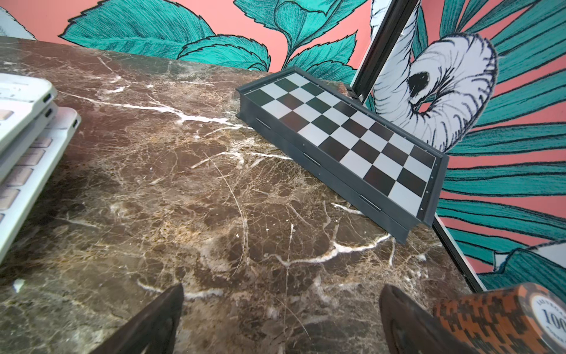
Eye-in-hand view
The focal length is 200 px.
Getting the TCP in line with the black-and-white checkered board at [392, 164] takes 12.3 cm right and 0.6 cm up.
Along the tool axis, the black-and-white checkered board at [392, 164] sits beyond the tool tip by 14.3 cm.
